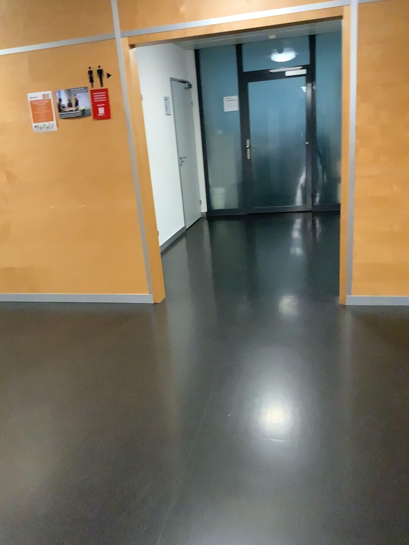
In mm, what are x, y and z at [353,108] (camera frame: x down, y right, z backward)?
(-1074, 1019, -3062)

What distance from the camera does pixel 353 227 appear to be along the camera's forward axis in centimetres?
328

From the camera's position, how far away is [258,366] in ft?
8.89

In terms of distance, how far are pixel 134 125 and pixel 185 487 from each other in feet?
8.55

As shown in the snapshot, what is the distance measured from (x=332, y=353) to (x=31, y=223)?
8.86 ft

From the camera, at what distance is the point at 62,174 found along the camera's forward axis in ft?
12.1

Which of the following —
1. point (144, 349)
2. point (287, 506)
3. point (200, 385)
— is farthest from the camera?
point (144, 349)

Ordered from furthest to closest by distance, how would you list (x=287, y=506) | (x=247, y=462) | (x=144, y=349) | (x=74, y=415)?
(x=144, y=349) > (x=74, y=415) > (x=247, y=462) > (x=287, y=506)

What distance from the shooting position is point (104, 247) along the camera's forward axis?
3.82 metres

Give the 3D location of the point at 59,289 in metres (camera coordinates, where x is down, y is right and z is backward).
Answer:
(0.21, -1.30, -4.05)

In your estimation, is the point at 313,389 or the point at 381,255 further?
the point at 381,255

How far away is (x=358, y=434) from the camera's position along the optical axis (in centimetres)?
205

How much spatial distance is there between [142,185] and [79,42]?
3.73 ft

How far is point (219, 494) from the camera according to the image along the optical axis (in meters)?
1.78

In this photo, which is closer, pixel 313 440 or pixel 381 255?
pixel 313 440

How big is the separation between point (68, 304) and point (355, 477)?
2866mm

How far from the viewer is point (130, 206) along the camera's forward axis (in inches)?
143

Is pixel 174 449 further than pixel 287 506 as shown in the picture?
Yes

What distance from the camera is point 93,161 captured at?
3604 millimetres

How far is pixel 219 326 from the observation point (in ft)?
10.9

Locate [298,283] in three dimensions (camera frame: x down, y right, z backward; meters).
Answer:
(0.15, 0.84, -4.02)

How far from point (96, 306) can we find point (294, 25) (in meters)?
2.64

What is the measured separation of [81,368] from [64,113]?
1.99 m
